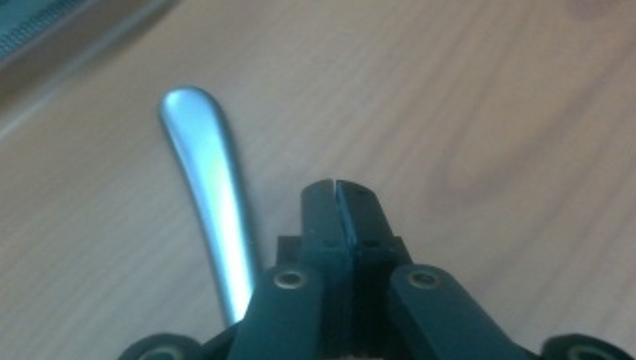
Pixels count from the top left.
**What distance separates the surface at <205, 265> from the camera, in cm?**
10.8 centimeters.

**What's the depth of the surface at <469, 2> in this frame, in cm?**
15.6 centimeters.

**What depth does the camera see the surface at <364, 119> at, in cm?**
13.1 centimeters.

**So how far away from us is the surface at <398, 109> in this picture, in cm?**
13.4 centimeters.

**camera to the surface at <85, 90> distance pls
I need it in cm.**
12.4 centimeters.

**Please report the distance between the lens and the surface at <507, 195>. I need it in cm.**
12.6 centimeters.

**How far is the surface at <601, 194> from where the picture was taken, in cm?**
13.0 centimeters.

